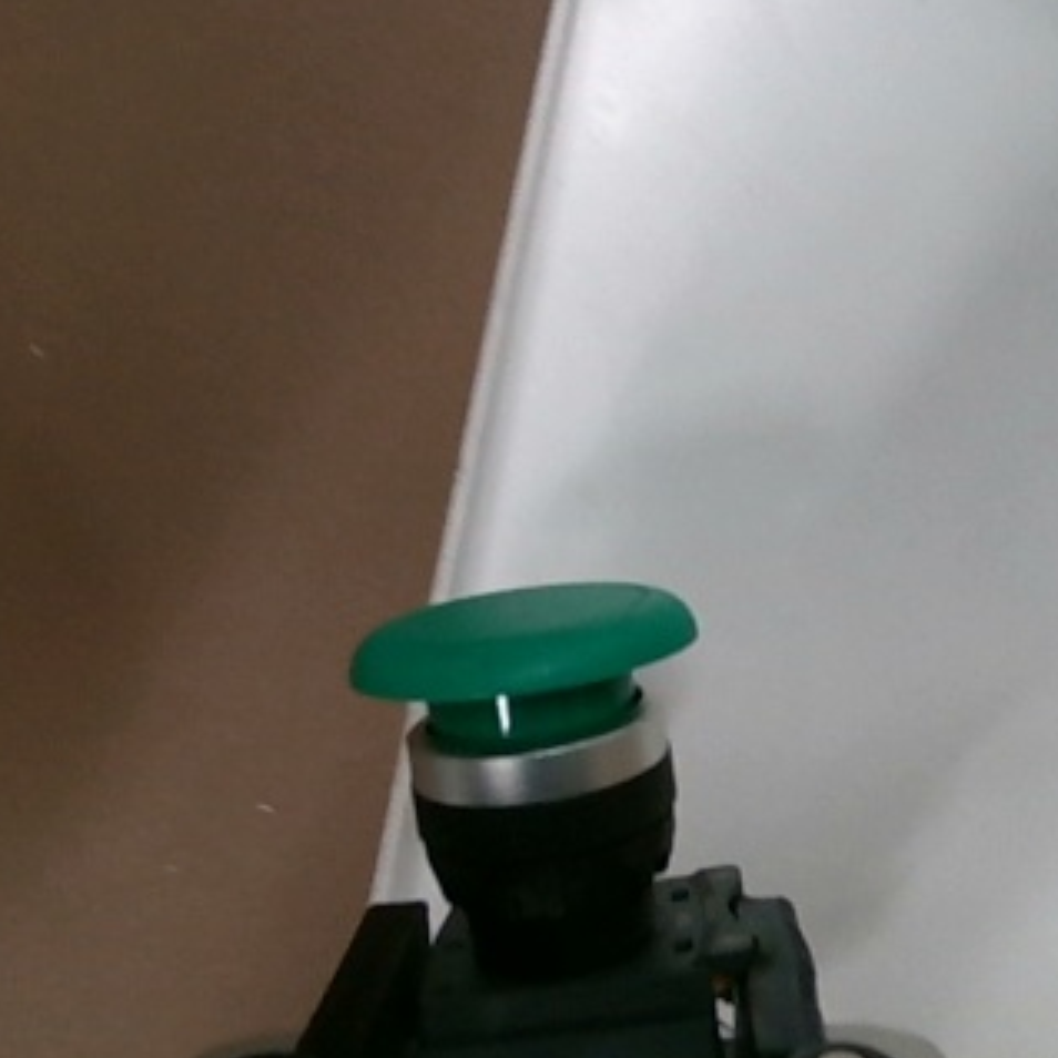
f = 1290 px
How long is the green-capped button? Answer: 0.035 meters.
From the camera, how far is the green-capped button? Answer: 0.134 meters.
